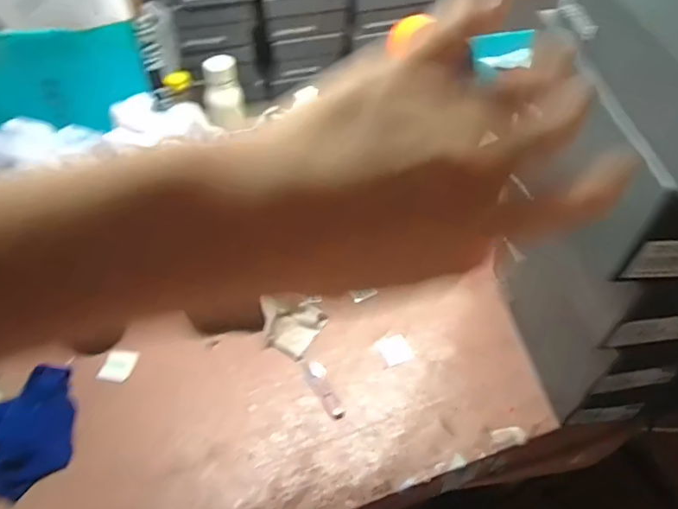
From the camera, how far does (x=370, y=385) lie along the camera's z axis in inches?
30.20

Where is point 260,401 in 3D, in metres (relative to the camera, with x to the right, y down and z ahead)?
(-0.116, 0.216, 0.745)

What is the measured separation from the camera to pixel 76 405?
28.71 inches

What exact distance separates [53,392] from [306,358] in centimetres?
36.3

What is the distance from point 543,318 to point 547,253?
100 millimetres

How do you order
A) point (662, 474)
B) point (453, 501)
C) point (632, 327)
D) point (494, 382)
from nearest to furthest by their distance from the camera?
point (632, 327), point (494, 382), point (662, 474), point (453, 501)

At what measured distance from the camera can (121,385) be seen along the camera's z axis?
76.3 cm

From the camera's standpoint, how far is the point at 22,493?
66.0 cm

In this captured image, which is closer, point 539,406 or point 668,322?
point 668,322

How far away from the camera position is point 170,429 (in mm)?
726

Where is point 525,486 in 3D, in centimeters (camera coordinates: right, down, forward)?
(42.3, 52.6, 115.2)

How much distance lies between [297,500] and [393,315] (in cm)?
33.8

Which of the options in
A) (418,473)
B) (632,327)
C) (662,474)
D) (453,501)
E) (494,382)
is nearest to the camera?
(632,327)

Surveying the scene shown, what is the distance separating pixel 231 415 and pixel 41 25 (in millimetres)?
697

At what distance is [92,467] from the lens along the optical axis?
27.15 inches

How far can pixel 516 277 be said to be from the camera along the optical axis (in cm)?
75.9

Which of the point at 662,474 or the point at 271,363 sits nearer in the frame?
the point at 271,363

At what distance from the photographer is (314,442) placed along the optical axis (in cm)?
70.3

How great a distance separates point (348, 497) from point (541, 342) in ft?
1.161

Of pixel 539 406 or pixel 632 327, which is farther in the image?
pixel 539 406

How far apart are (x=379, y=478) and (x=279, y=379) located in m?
0.203

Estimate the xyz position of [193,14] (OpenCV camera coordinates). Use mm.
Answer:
(-297, -492, 1007)

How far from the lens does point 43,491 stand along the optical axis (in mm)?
666
